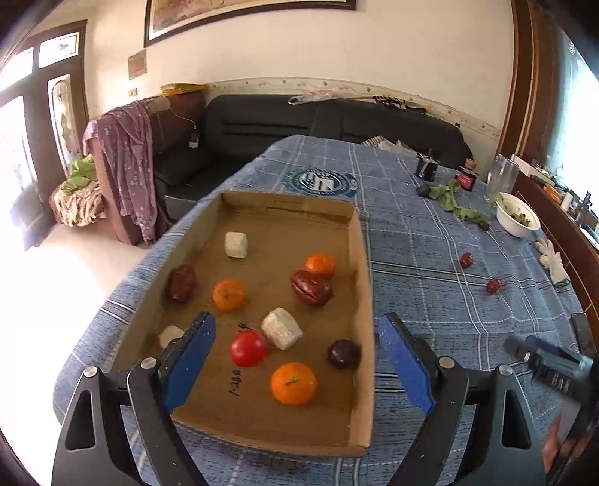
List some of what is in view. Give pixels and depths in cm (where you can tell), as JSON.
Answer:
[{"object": "black sofa", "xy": [261, 123], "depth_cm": 130.5}, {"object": "white bowl", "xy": [518, 217]}, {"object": "white glove", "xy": [553, 259]}, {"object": "small dark jar", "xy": [466, 179], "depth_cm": 51.2}, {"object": "phone", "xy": [582, 332]}, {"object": "shallow cardboard tray", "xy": [361, 261], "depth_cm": 24.6}]

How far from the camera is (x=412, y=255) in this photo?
0.303 m

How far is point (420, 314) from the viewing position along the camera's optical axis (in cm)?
23.1

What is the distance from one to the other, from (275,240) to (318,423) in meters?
0.225

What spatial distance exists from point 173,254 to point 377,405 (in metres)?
0.255

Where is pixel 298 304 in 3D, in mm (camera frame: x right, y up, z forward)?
(1, -54, 232)

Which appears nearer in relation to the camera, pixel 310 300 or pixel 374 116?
pixel 310 300

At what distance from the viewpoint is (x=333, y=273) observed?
0.249 metres

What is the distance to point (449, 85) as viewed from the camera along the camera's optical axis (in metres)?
0.986

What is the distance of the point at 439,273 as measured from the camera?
0.917 feet

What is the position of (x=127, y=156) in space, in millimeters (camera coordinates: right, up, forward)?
(-969, 537, 963)

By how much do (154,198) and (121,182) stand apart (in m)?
0.244

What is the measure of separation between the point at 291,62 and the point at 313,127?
0.587 m

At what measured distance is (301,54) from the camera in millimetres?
1148

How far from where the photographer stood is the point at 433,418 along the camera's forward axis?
4.4 centimetres

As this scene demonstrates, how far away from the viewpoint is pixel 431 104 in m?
1.122

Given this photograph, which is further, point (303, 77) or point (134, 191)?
point (303, 77)

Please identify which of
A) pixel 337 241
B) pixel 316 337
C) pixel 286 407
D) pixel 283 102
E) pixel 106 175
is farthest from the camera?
pixel 283 102
